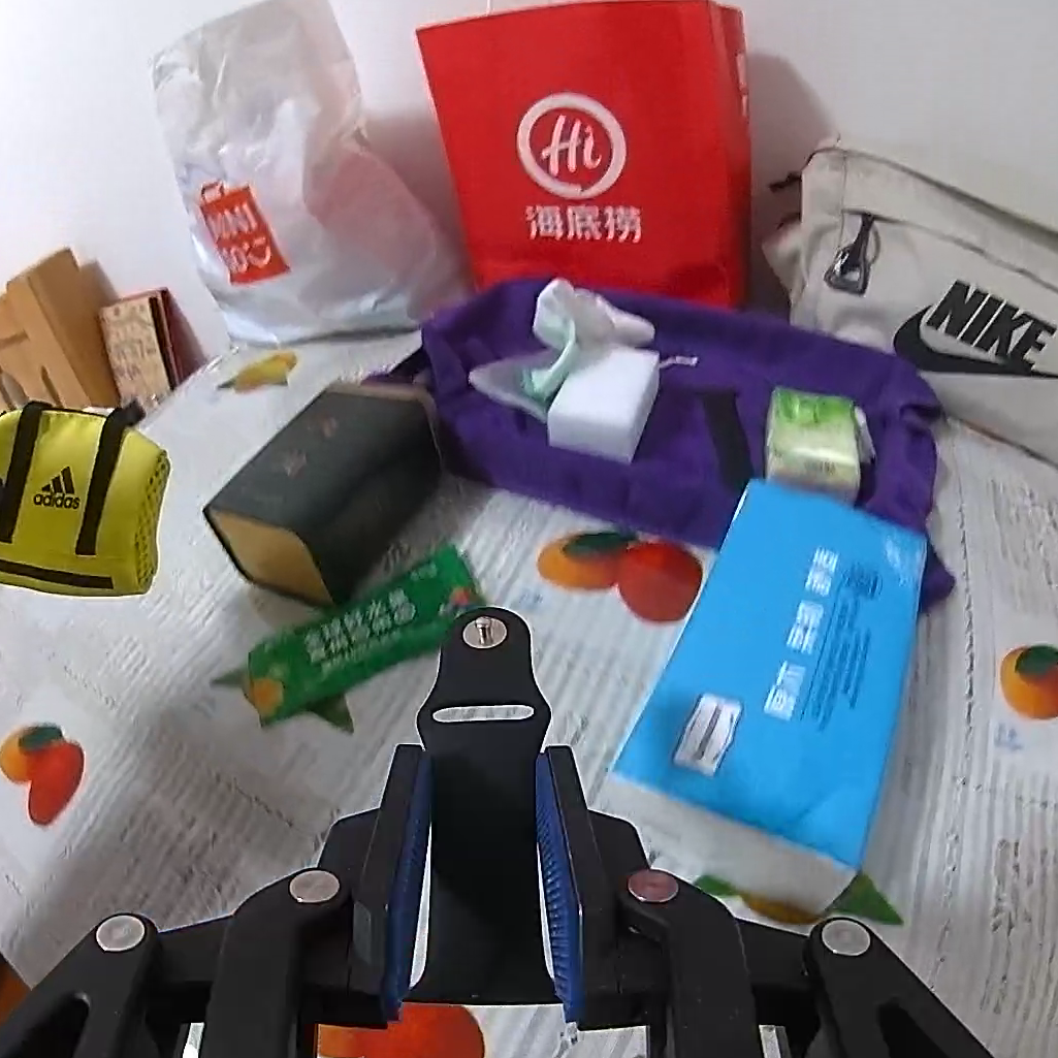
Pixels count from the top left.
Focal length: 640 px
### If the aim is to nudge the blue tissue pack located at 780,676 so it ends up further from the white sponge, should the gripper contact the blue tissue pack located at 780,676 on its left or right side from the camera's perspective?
Left.

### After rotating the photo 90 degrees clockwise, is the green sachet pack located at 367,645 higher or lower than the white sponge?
Higher.

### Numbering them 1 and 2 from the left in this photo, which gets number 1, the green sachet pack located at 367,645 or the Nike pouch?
The green sachet pack.

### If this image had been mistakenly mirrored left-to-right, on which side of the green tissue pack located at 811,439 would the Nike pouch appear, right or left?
Left.

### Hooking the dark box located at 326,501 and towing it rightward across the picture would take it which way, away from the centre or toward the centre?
Toward the centre.

